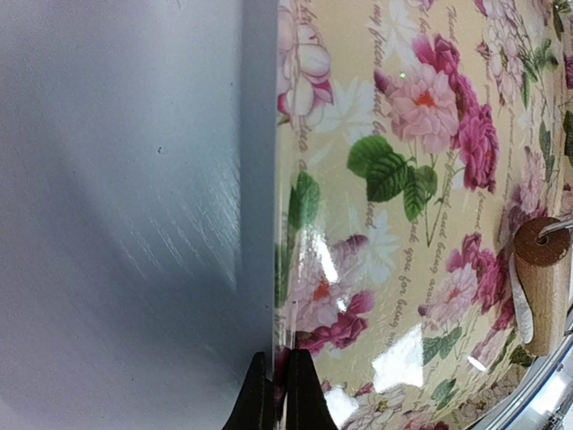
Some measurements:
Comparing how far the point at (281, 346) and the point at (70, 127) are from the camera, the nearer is the point at (70, 127).
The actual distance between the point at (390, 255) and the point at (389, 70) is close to 0.06 meters.
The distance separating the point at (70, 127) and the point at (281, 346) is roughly 0.09 meters.
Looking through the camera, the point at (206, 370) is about 0.09 meters away.
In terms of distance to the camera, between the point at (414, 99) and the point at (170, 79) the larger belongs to the point at (414, 99).
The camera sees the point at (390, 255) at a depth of 0.10 meters.
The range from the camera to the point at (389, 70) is 0.08 meters.
